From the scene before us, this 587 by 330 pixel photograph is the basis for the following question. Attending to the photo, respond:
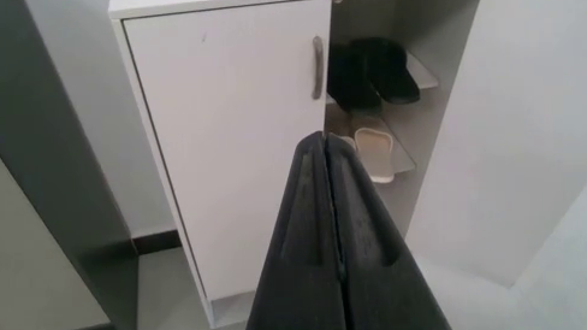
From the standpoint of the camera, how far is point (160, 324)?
40.65 inches

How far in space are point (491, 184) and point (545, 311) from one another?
547 millimetres

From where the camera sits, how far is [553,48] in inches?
22.47

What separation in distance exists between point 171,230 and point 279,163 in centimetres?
60.5

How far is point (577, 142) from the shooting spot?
25.50 inches

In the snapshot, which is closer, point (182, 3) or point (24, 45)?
point (182, 3)

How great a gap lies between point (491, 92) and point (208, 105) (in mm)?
450

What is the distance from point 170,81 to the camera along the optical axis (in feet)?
1.689

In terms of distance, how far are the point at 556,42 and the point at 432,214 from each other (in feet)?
1.408

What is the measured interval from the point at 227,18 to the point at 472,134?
0.476m

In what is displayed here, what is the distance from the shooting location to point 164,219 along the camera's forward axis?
1115mm

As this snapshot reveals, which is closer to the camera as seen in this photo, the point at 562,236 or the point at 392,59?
the point at 392,59

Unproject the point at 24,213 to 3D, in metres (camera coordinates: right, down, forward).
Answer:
(-0.408, 0.074, 0.602)

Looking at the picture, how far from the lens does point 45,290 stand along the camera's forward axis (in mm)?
738

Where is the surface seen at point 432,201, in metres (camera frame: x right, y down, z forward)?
(0.294, 0.078, 0.855)

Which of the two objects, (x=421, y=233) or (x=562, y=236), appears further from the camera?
(x=562, y=236)

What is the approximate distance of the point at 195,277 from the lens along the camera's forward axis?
32.33 inches

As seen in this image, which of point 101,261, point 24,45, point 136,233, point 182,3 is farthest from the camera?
point 136,233

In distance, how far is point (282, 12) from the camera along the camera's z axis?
49.5 centimetres

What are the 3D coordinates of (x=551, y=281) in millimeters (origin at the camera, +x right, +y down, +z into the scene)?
(721, 325, 1125)

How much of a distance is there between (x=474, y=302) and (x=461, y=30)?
764 mm

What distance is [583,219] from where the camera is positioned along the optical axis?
126.8cm

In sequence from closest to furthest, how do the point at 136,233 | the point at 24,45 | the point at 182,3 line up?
the point at 182,3 → the point at 24,45 → the point at 136,233
